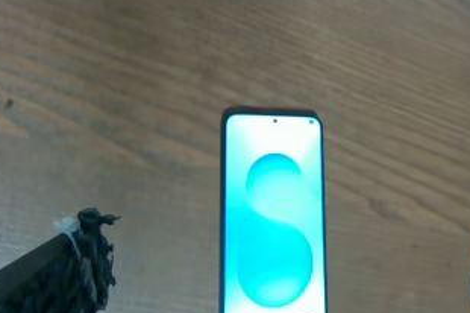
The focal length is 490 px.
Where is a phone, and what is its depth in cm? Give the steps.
Pixel: (273, 210)
Edge pixels: (222, 231), (325, 231)
Apparent size = 325 − 222 = 103 px
True size ≈ 7.4 cm
Distance from the camera = focal length × true size / apparent size = 490 × 7.4 / 103 = 35.2 cm
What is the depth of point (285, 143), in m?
0.35
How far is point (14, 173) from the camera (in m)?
0.28
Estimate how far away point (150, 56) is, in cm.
33.0
